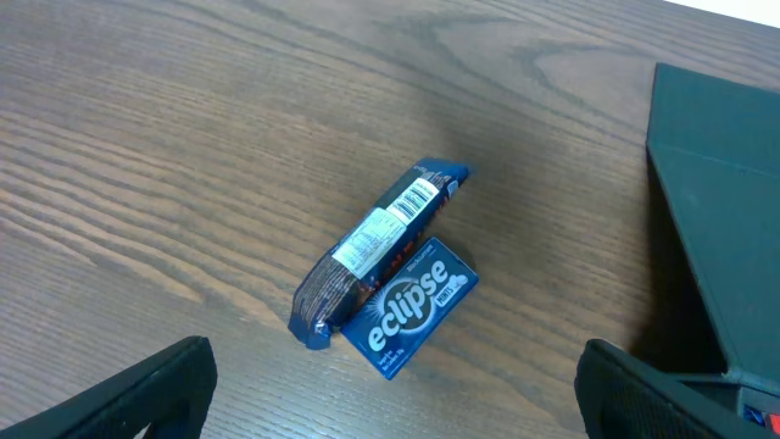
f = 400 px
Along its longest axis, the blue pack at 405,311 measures 7.5 centimeters.
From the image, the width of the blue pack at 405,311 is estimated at 3.5 centimeters.
